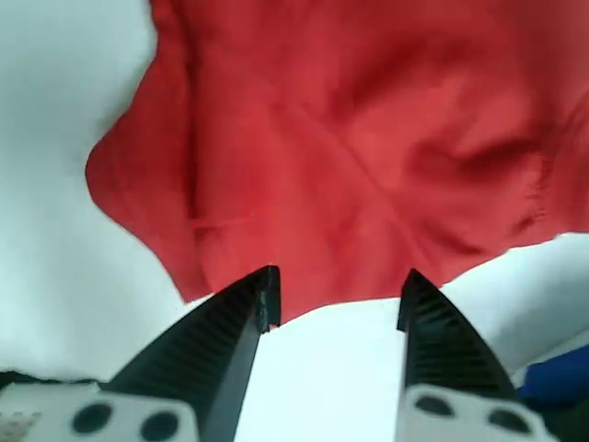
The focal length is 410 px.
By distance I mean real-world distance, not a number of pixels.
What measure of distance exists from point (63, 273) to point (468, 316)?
0.669ft

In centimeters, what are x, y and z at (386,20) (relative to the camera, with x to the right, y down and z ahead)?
(3.2, -7.7, 15.9)

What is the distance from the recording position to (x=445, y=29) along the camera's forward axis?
0.161 m

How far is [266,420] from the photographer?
0.240 meters

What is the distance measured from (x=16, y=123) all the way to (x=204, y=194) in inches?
3.36

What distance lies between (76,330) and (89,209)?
6.8 centimetres

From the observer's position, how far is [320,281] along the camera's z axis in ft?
0.669

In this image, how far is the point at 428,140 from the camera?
0.579ft

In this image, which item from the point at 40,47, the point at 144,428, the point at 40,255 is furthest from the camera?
the point at 40,255

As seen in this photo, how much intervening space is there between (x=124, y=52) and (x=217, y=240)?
0.085 metres

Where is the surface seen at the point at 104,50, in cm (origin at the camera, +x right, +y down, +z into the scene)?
(-8.0, -6.8, 16.6)

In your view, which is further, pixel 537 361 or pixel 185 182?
pixel 537 361

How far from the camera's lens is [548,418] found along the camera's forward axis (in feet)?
0.616

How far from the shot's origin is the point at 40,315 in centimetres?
21.0

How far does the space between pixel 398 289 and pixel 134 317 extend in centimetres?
13.3

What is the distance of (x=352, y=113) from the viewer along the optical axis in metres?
0.171

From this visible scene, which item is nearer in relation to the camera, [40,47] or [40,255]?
[40,47]

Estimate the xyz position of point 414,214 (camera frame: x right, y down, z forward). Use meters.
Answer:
(0.051, -0.003, 0.191)

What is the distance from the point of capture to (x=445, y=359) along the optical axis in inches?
3.50

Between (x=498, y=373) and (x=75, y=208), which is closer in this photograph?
(x=498, y=373)

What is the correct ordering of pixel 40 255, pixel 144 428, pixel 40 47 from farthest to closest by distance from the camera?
pixel 40 255
pixel 40 47
pixel 144 428

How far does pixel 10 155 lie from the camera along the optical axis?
0.181 meters

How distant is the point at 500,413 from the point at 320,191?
126mm
